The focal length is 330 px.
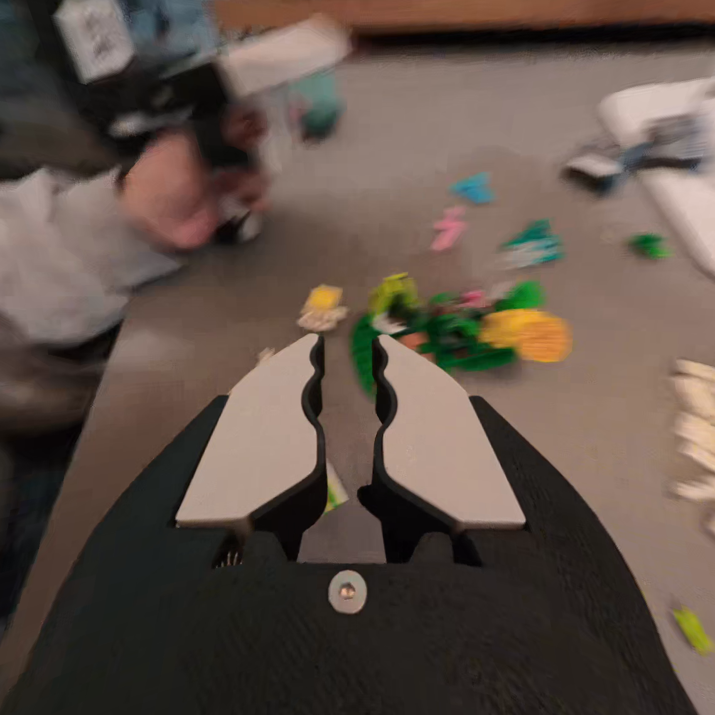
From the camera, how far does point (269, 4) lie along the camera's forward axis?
349 mm

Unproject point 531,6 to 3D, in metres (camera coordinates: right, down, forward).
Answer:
(0.174, -0.350, 0.341)

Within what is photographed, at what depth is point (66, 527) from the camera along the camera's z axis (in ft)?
0.647

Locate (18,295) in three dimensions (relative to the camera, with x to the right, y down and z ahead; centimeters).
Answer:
(-24.0, -4.3, 23.3)

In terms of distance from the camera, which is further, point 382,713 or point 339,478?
point 339,478

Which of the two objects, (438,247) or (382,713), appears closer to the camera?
(382,713)

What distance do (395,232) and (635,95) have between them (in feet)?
0.912

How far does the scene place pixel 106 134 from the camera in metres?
0.208

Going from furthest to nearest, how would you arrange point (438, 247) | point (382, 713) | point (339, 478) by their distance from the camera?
point (438, 247) > point (339, 478) > point (382, 713)

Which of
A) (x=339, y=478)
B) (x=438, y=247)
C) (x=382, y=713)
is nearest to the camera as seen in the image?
(x=382, y=713)

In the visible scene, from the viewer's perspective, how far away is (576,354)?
0.752 ft

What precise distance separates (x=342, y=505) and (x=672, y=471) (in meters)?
0.195

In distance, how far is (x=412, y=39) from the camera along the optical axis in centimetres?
38.4

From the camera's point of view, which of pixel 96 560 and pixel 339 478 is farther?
pixel 339 478

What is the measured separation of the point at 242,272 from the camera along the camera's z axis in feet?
0.875

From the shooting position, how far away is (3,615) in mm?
245

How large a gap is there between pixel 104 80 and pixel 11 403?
0.246 metres

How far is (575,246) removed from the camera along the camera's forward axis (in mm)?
264

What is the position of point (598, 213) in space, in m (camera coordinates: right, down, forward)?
(0.196, -0.115, 0.276)

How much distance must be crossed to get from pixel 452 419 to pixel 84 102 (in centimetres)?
27.3

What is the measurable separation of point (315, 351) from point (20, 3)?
242mm

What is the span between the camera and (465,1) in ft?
1.118

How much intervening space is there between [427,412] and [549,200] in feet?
0.924
